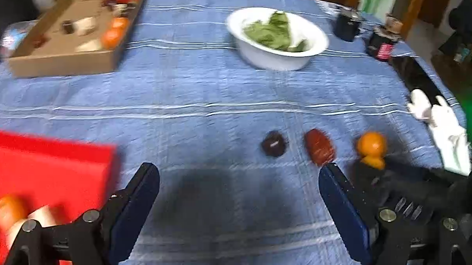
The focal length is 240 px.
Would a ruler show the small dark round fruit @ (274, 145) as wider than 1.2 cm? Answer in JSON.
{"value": true}
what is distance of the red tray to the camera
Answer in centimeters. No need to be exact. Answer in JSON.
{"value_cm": 19}
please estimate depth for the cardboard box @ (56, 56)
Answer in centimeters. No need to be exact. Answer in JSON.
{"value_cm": 26}
